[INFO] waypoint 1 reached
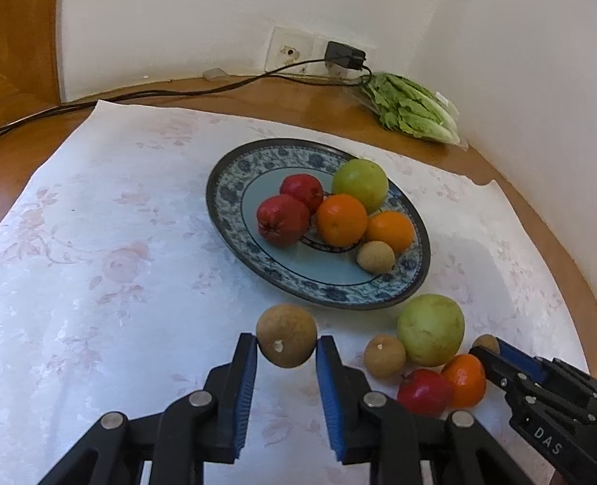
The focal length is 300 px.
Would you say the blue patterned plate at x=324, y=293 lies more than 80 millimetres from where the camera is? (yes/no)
Yes.
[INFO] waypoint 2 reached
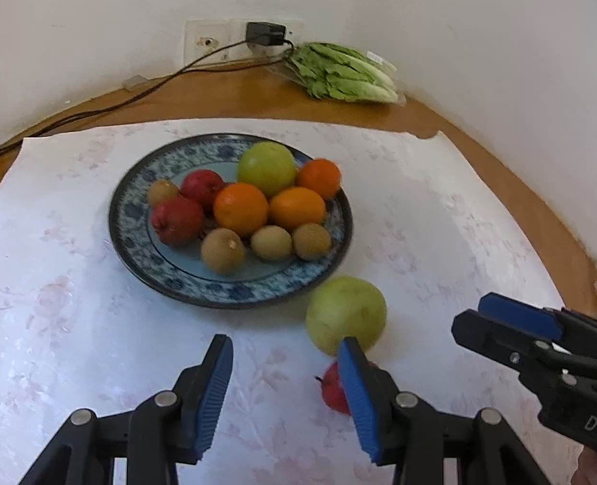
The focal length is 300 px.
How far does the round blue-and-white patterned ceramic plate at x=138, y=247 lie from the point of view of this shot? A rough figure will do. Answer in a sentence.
It's 167 millimetres away.
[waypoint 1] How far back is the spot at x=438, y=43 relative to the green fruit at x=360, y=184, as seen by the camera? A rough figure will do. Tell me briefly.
Approximately 330 millimetres.
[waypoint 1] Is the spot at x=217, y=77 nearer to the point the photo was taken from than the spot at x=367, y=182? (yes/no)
No.
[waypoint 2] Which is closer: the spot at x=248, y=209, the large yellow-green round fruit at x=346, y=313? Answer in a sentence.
The closer one is the large yellow-green round fruit at x=346, y=313.
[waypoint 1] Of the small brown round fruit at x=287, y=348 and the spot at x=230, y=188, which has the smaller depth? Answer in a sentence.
The small brown round fruit at x=287, y=348 is closer.
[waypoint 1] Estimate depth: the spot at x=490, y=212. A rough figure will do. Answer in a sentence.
The depth is 350 millimetres.
